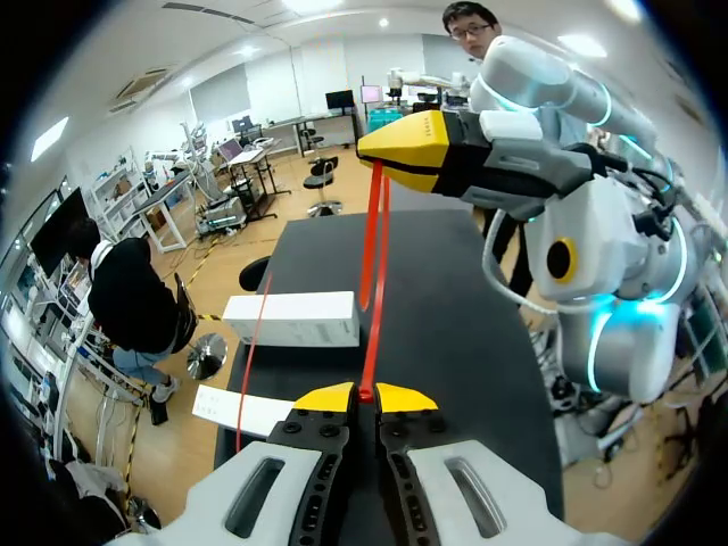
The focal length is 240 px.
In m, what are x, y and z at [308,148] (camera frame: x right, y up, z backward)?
(-1.216, 2.685, -4.226)

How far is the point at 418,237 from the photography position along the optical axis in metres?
0.741

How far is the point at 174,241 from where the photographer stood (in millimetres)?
2504

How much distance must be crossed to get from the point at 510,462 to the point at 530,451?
0.050 m

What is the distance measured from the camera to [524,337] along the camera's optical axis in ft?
1.519

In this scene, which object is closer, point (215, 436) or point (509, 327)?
point (509, 327)

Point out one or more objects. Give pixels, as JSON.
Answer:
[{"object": "tape", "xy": [371, 250]}]

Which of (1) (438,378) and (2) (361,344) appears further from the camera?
(2) (361,344)

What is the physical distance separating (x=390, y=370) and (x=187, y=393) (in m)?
1.549

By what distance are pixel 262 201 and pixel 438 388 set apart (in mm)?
3185

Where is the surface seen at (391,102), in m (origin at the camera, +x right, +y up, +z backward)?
(0.430, 3.384, -3.636)

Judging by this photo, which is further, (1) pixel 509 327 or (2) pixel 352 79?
(2) pixel 352 79

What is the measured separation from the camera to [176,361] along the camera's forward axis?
1.307m

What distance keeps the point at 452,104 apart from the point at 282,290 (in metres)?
5.060

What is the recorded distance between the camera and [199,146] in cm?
243.0

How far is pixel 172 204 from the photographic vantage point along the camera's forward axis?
361.8 centimetres

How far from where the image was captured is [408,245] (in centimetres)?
71.7

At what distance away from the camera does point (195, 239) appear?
245.3 cm
